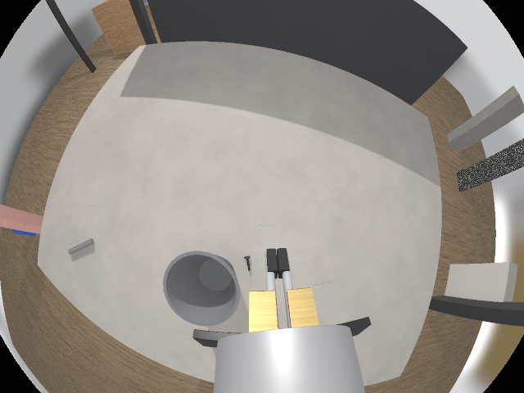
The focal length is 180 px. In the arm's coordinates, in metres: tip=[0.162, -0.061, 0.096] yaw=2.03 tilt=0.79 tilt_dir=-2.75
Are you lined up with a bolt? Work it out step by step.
Bolt: pixel (247, 261)
Going straight down, the gripper lands at: (267, 248)
Gap right in the image ≈ -0.024 m
Gap up in the image ≈ -0.015 m
Image right, in the arm's axes = (cos(yaw), sin(yaw)) = (cos(2.03), sin(2.03)) = (-0.443, 0.896)
Image up, in the arm's axes = (-sin(yaw), cos(yaw)) = (-0.896, -0.443)
Move = gap right × image right + gap up × image up = -0.024 × (-0.443, 0.896) + (-0.015) × (-0.896, -0.443) = (0.024, -0.015) m
Target = tip + move = (0.162, -0.061) + (0.024, -0.015) = (0.186, -0.076) m
Length of the move = √(0.024² + (-0.015)²) = 0.028 m
Lined up (within 0.02 m)? 0.028 ≥ 0.02, so no
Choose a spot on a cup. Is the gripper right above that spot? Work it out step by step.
Cup: pixel (201, 288)
Going straight down, the gripper lands at: (267, 248)
Gap right in the image ≈ -0.078 m
Gap up in the image ≈ -0.046 m
Image right, in the arm's axes = (cos(yaw), sin(yaw)) = (cos(2.03), sin(2.03)) = (-0.443, 0.896)
Image up, in the arm's axes = (-sin(yaw), cos(yaw)) = (-0.896, -0.443)
Move = gap right × image right + gap up × image up = -0.078 × (-0.443, 0.896) + (-0.046) × (-0.896, -0.443) = (0.076, -0.050) m
Target = tip + move = (0.162, -0.061) + (0.076, -0.050) = (0.238, -0.111) m
Length of the move = √(0.076² + (-0.050)²) = 0.091 m
Lined up (within 0.02 m)? 0.091 ≥ 0.02, so no
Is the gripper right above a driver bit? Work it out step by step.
Driver bit: pixel (81, 247)
Going straight down, the gripper lands at: (267, 248)
Gap right in the image ≈ -0.293 m
Gap up in the image ≈ -0.015 m
Image right, in the arm's axes = (cos(yaw), sin(yaw)) = (cos(2.03), sin(2.03)) = (-0.443, 0.896)
Image up, in the arm's axes = (-sin(yaw), cos(yaw)) = (-0.896, -0.443)
Move = gap right × image right + gap up × image up = -0.293 × (-0.443, 0.896) + (-0.015) × (-0.896, -0.443) = (0.143, -0.256) m
Target = tip + move = (0.162, -0.061) + (0.143, -0.256) = (0.305, -0.317) m
Length of the move = √(0.143² + (-0.256)²) = 0.293 m
Lined up (within 0.02 m)? 0.293 ≥ 0.02, so no
